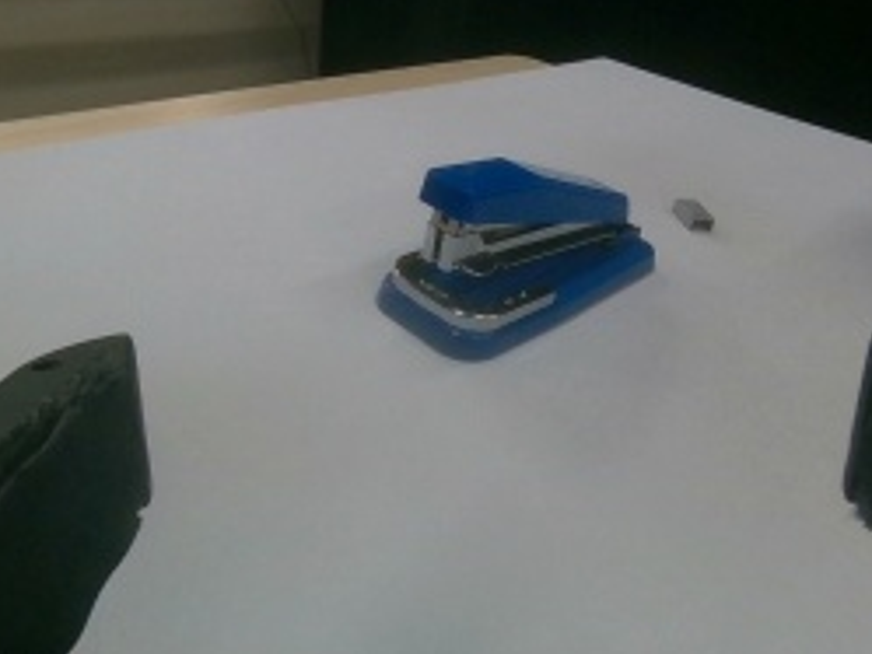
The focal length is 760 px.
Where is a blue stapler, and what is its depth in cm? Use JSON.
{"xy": [530, 250], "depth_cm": 30.2}
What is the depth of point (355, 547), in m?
0.20
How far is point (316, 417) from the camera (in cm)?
24.4
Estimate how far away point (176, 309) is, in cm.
28.6
